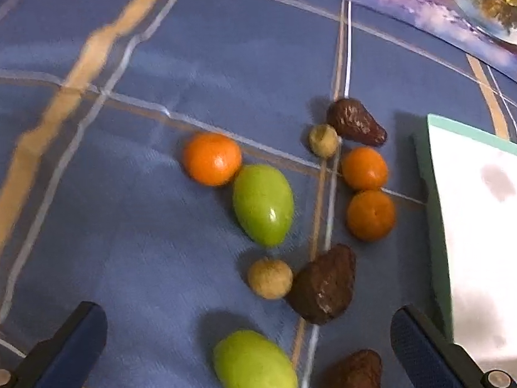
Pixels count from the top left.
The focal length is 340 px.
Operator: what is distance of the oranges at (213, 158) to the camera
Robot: The depth is 21.2 cm.
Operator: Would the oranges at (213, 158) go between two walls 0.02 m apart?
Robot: no
